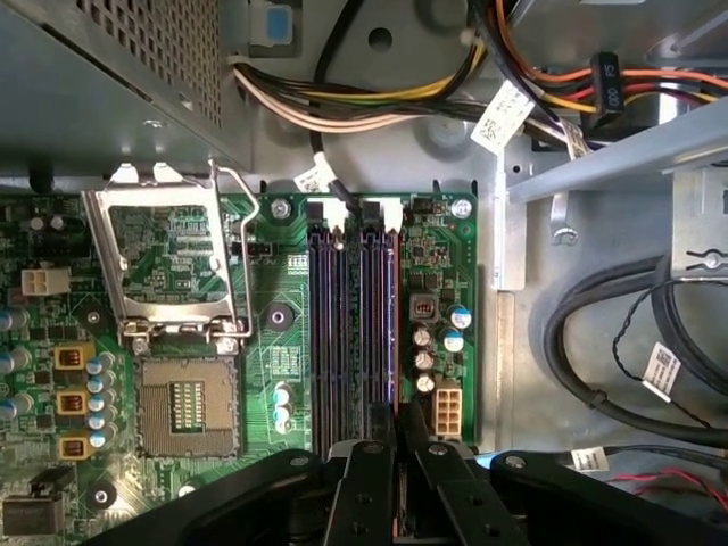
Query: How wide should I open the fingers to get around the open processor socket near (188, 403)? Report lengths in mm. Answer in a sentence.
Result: The open processor socket near (188, 403) has a width of 40 millimeters.
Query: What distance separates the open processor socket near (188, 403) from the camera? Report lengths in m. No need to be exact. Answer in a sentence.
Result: Measured from the camera, the open processor socket near (188, 403) is 0.18 meters away.
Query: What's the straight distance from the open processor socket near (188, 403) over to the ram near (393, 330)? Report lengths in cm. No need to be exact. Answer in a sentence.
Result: The straight-line distance between the open processor socket near (188, 403) and the ram near (393, 330) is 9 centimeters.
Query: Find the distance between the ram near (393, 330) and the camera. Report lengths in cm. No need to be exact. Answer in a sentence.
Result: The ram near (393, 330) has a depth from the camera of 17 centimeters.
